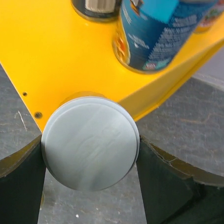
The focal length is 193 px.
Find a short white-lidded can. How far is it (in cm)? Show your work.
Pixel: (90, 142)
Edge pixels: (41, 144), (139, 144)
Size in pixels = 139 − 41 = 98 px
True size ≈ 6.6 cm
Distance = focal length × true size / size in pixels = 193 × 6.6 / 98 = 13.0 cm
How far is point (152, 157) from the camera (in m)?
0.105
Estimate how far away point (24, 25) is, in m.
0.258
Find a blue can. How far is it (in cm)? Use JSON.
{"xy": [158, 34], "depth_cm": 18.0}
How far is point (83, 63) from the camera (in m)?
0.247
